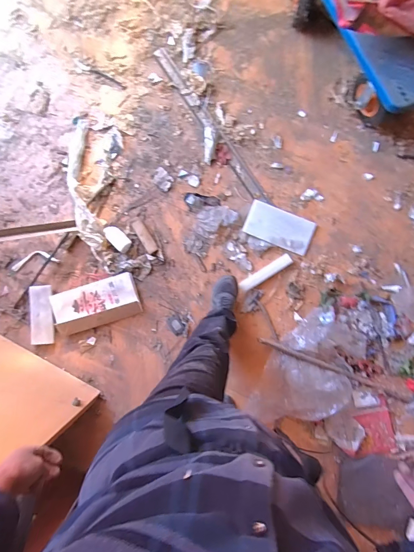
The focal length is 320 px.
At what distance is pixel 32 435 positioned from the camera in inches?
39.18

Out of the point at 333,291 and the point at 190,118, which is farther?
the point at 190,118

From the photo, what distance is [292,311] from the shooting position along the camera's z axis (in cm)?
131.7

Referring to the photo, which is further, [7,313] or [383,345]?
[7,313]

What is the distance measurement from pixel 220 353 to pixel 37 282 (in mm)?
938

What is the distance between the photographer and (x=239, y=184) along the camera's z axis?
4.522ft

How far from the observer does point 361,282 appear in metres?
1.301

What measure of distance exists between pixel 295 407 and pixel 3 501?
1058mm

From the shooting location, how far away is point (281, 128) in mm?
1386

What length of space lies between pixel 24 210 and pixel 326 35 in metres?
1.524

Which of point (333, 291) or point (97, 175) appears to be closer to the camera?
point (333, 291)

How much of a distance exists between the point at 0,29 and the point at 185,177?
1153mm

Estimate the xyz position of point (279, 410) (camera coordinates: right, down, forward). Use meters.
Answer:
(0.282, 0.524, 1.256)

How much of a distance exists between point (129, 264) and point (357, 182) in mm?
1003

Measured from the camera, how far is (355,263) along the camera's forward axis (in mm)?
1318

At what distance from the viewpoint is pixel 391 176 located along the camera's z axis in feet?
4.332

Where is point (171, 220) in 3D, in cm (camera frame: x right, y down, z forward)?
(-15.1, -23.8, 139.4)

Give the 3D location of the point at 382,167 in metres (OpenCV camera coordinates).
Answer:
(0.725, -0.450, 1.335)

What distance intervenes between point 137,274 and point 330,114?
106.8 cm

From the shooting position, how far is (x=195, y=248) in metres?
1.369

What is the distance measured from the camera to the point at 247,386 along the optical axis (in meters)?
1.274
